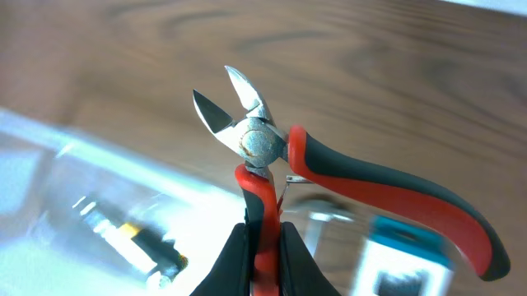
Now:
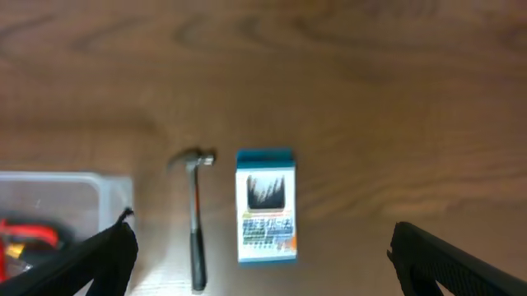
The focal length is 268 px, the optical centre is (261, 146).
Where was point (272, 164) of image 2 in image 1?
[417, 252]
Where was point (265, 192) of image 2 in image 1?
[400, 281]
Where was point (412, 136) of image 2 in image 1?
out of view
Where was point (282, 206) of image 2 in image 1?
out of view
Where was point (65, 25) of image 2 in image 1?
[235, 24]
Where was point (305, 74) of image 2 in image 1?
[498, 151]
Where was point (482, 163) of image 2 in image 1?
out of view
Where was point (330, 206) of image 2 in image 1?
out of view
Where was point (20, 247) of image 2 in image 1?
[133, 229]
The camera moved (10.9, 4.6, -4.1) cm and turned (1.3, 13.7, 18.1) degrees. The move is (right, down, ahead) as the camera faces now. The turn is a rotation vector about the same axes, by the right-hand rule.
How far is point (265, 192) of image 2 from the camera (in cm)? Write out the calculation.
Match in image 1: (400, 281)
Lens distortion: small
Without the rotation = (400, 281) rotated by (-1.3, -13.7, -18.1) degrees = (360, 238)
Parallax in x = 360 − 265 = 95 px
Pixels from centre = 360 − 261 = 99 px
Depth = (focal length × move right − pixels from centre × move ahead) ÷ parallax = (268 × 10.9 − 99 × (-4.1)) ÷ 95 = (2921.2 − (-405.9)) ÷ 95 = 3327.1 ÷ 95 = 35.0 cm
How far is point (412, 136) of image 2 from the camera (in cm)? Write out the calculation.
Match in image 1: out of view, so can't triangulate
Estimated depth ≈ 38.3 cm
